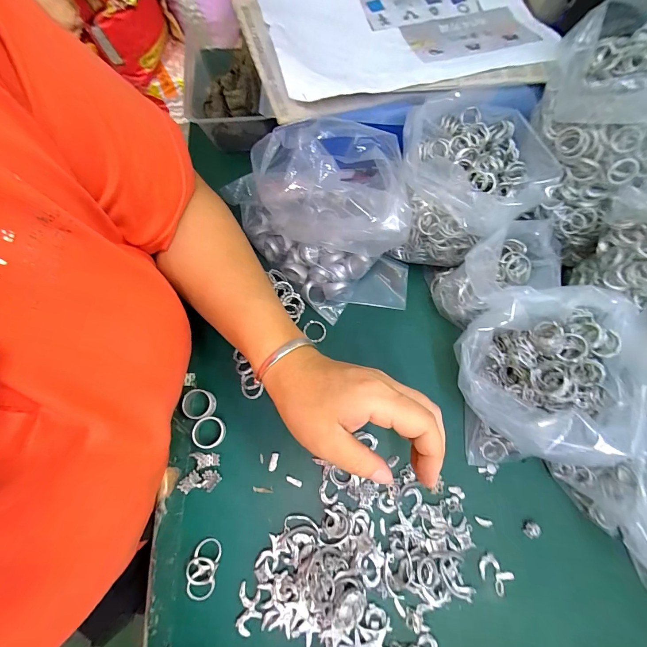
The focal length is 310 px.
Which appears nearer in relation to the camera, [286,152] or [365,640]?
[365,640]

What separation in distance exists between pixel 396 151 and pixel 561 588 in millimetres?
419

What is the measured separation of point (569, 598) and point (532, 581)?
34mm

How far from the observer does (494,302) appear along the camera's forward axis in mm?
263

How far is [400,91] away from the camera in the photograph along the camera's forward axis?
1.023 feet

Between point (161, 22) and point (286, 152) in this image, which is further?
point (161, 22)

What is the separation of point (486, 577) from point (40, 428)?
351 millimetres

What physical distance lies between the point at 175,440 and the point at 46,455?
0.141 metres

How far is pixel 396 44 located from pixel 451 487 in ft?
1.525

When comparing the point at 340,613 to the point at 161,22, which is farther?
the point at 161,22

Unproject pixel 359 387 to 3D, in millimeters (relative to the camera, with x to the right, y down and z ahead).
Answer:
(22, 39, 192)

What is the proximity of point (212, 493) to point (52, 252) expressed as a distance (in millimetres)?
237

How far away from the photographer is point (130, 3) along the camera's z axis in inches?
45.90

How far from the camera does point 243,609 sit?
258 mm

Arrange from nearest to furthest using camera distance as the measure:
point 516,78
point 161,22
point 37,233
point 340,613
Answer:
point 37,233
point 340,613
point 516,78
point 161,22

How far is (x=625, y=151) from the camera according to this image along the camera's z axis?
0.253 meters

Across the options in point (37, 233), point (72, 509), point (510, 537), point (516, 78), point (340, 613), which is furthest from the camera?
point (516, 78)

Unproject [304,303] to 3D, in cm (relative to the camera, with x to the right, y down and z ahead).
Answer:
(-2.1, -2.1, 33.7)

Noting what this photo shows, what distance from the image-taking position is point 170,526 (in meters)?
0.276

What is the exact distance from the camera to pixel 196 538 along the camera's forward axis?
0.273 m

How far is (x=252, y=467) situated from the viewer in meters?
0.295

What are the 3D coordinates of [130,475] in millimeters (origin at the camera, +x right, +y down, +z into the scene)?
(-128, 101, 207)

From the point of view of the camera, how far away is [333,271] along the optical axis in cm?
32.5
